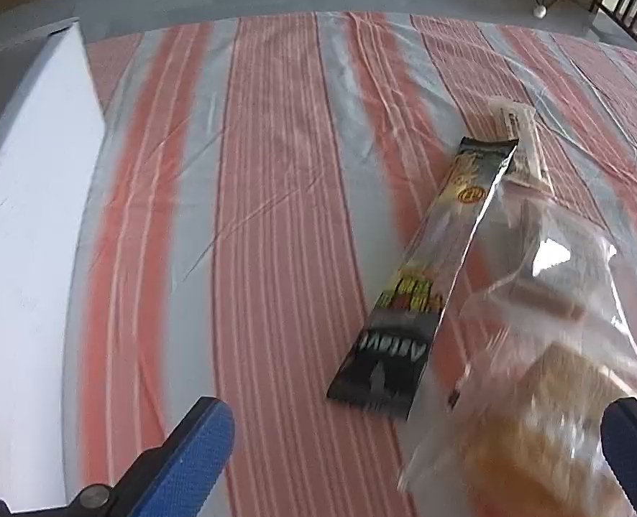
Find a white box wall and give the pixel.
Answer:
(12, 241)

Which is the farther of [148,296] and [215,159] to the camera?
[215,159]

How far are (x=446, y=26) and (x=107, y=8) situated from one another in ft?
6.264

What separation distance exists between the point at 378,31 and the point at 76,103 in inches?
11.99

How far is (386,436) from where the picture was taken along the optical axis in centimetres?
19.9

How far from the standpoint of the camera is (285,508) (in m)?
0.179

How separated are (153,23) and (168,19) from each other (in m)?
0.065

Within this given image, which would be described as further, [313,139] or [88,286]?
[313,139]

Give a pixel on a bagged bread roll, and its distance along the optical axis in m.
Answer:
(541, 447), 0.148 m

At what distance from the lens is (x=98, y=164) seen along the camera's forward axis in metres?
0.301

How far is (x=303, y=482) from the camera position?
0.613ft

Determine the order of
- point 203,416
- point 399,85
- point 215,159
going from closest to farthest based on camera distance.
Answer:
1. point 203,416
2. point 215,159
3. point 399,85

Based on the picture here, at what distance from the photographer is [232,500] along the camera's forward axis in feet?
0.594

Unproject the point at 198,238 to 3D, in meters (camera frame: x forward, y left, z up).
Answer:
(0.263, 0.073, 0.012)

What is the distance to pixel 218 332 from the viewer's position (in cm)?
23.0

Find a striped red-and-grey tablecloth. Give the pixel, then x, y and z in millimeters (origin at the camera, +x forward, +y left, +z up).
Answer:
(280, 241), at (262, 23, 10)

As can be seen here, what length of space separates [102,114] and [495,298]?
33.9cm

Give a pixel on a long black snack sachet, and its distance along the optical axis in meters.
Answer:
(425, 284), 0.226 meters

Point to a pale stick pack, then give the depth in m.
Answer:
[526,146], 0.300 m

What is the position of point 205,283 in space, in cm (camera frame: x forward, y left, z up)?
(24.6, 6.5, -1.3)

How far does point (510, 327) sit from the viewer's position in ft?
0.626

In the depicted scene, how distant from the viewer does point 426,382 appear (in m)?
0.215
